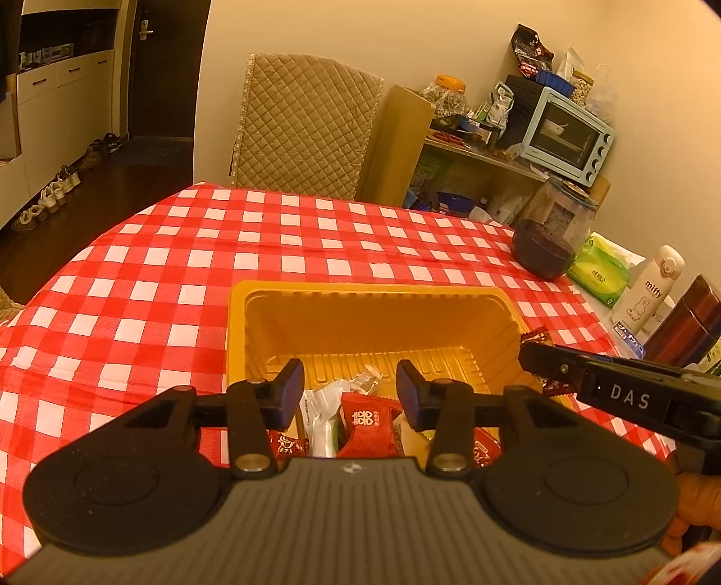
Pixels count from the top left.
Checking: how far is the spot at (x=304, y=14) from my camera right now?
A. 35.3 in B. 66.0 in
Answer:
A.
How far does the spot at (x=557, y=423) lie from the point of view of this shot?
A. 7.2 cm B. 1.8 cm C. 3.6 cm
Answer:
A.
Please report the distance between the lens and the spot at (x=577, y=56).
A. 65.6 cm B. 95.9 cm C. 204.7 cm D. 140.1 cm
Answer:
B.
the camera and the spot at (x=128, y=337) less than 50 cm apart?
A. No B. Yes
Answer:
B.
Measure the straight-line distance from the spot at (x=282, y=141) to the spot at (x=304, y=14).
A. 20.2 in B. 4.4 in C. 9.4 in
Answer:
A.
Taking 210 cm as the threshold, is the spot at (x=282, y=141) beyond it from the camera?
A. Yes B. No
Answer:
B.
